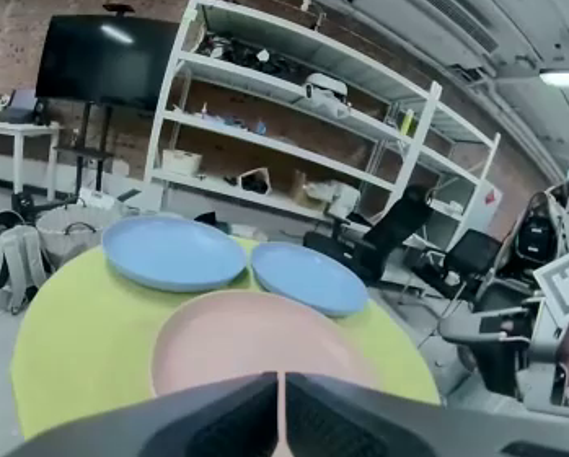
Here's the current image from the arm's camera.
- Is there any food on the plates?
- No, they are empty.
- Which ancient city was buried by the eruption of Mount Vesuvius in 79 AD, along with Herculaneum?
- The Roman city of Pompeii was buried by the eruption.
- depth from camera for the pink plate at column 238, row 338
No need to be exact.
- 10 in
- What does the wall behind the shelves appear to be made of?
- It appears to be brick.
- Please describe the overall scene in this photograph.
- The photograph shows an indoor workspace viewed through a wide-angle lens, with a round table bearing several plates in the foreground. Behind it stand tall shelves holding assorted equipment, along with a large dark screen and some chairs. Various other items are scattered around the room.
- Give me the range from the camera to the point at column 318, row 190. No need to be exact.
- 74 in
